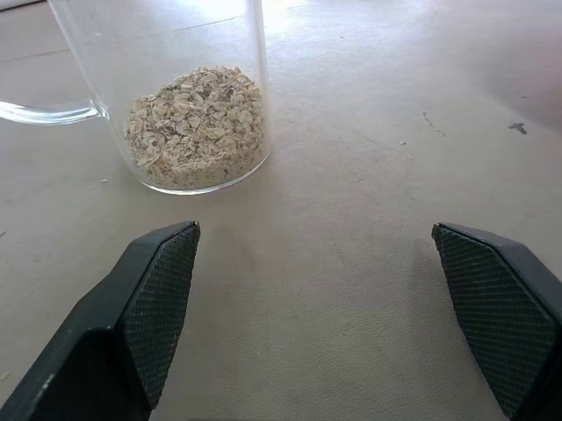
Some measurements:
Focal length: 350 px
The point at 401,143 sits 0.155 meters from the camera.
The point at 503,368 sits 0.070 meters from the camera.
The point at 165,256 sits 0.076 meters from the camera.
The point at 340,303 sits 0.102 meters from the camera.
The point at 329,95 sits 0.188 meters from the camera.
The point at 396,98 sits 0.181 meters from the camera.
